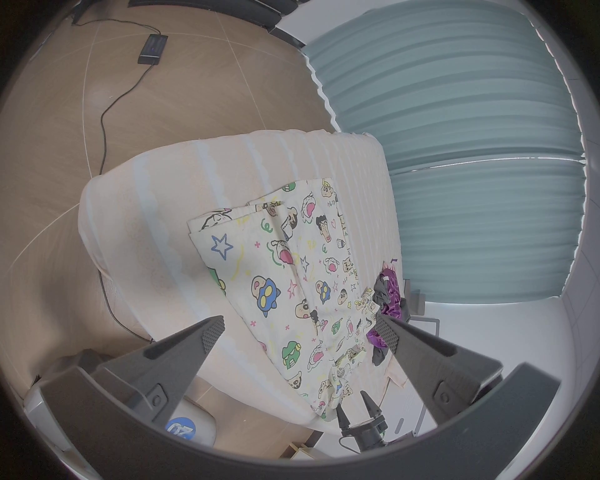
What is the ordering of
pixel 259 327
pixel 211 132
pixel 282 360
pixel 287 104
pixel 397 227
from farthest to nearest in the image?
pixel 397 227 → pixel 287 104 → pixel 211 132 → pixel 282 360 → pixel 259 327

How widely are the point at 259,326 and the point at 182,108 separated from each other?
78.0 cm

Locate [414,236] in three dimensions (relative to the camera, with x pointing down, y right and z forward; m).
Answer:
(-0.037, 1.231, 1.517)

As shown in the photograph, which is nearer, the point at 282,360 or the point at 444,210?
the point at 282,360

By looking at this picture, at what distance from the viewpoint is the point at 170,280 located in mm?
126

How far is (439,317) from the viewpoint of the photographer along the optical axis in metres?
1.51

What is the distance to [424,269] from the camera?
5.338 ft

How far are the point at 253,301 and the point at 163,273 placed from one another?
104mm

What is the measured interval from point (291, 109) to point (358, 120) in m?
0.76

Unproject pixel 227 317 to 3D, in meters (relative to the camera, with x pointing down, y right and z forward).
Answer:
(0.088, -0.082, 0.164)

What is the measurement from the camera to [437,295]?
65.66 inches

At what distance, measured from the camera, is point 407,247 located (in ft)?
5.35

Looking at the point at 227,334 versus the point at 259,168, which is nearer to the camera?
the point at 227,334

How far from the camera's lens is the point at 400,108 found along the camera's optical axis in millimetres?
1026

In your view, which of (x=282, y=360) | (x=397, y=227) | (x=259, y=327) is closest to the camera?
(x=259, y=327)

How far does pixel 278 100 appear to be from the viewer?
2.753 feet

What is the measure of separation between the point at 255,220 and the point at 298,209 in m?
0.10

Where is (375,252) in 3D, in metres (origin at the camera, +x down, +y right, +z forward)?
(0.055, 0.319, 0.641)

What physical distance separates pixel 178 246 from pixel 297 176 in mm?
224

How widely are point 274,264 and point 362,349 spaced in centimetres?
43.1

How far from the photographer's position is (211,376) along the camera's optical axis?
0.471 ft

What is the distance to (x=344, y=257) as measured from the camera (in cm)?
40.5

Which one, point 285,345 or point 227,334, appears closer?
point 227,334
